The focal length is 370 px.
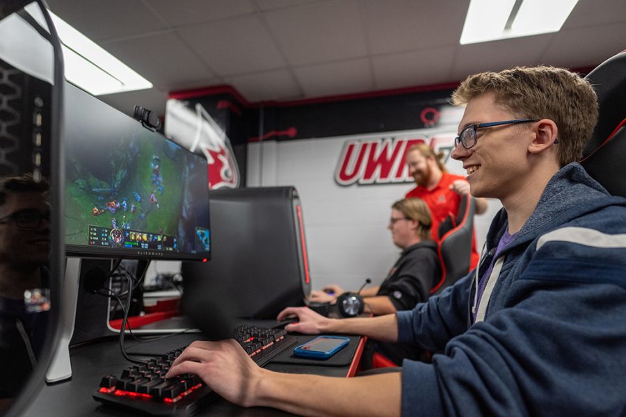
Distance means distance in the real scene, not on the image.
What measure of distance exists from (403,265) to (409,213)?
452 mm

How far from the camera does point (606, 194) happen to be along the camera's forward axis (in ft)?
2.14

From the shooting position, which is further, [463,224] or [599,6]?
[599,6]

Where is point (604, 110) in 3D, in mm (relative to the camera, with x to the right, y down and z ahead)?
(624, -209, 784)

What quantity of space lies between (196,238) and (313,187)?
268 centimetres

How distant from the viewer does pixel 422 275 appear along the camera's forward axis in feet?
5.45

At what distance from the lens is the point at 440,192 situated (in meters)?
2.72

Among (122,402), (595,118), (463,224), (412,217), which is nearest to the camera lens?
(122,402)

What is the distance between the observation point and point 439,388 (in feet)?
1.53

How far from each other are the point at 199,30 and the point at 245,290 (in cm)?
224

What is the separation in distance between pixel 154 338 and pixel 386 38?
2617 mm

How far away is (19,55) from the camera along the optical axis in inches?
14.7

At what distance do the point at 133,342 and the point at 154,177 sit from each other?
40 cm

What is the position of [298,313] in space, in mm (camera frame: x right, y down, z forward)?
(-42, 295, 1030)

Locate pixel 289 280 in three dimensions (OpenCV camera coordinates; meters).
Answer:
(-0.08, 0.24, 1.20)

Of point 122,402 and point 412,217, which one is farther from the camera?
point 412,217

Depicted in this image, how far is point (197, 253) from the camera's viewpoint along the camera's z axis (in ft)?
3.46

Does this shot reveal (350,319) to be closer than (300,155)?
Yes

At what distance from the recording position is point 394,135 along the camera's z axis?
3529 millimetres

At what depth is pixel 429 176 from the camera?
9.16 ft

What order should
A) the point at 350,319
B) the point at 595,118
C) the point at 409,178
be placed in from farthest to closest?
the point at 409,178 → the point at 350,319 → the point at 595,118

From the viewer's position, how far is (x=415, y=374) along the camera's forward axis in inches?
19.0

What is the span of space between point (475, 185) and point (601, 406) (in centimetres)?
51
